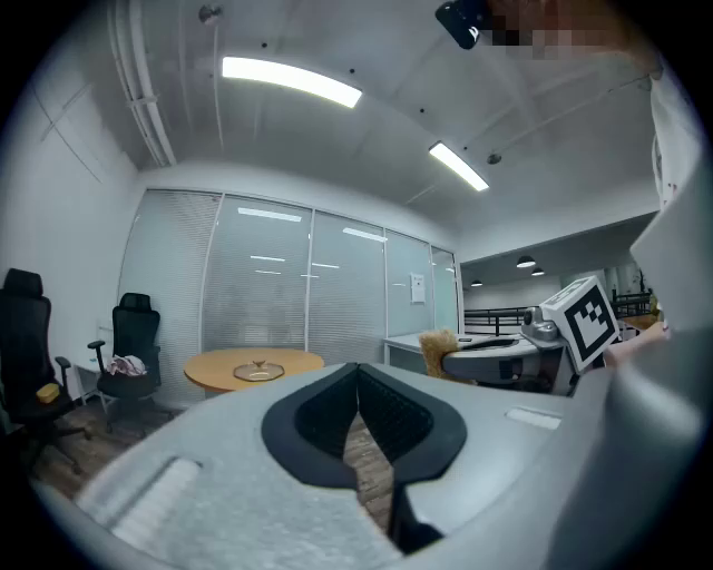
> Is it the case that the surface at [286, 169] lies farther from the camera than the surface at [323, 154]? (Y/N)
N
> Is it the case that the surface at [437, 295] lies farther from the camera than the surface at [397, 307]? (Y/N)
Y
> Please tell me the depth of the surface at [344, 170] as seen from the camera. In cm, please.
Depth: 251 centimeters.
